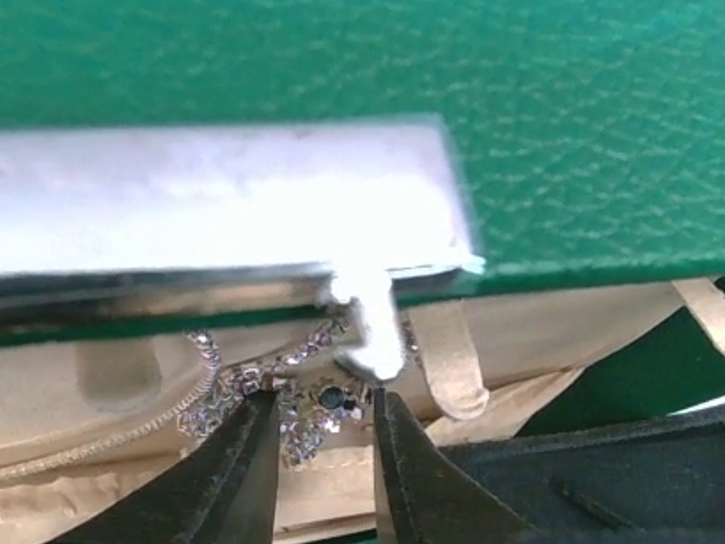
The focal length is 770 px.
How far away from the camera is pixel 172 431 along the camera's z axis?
16.2 centimetres

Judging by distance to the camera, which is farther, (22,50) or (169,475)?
(169,475)

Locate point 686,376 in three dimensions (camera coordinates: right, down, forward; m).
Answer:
(0.067, 0.022, 0.158)

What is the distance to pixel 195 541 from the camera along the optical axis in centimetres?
7.7

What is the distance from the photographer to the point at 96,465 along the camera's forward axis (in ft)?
0.541

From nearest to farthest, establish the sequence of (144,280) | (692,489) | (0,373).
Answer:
(144,280), (0,373), (692,489)

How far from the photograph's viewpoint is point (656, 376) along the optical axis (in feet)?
0.533

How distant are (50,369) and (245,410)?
0.114ft

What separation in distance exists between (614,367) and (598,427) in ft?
0.066

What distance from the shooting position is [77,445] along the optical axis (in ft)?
0.506

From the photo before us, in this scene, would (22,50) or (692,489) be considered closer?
(22,50)

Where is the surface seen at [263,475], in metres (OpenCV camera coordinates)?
(-0.016, 0.033, 0.125)

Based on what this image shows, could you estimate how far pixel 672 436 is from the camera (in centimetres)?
16.3

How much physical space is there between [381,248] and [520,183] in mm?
14

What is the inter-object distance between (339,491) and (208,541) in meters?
0.116

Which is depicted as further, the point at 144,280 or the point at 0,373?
the point at 0,373

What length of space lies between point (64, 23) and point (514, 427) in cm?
14.7

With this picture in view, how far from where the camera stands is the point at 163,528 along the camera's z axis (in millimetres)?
80

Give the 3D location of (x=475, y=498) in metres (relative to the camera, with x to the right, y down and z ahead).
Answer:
(0.014, 0.027, 0.090)

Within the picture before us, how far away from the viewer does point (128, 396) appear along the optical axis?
0.479 ft

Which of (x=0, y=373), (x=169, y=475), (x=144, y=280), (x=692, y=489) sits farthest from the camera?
(x=692, y=489)

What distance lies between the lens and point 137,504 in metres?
0.089

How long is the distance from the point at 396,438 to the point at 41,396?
0.067 metres
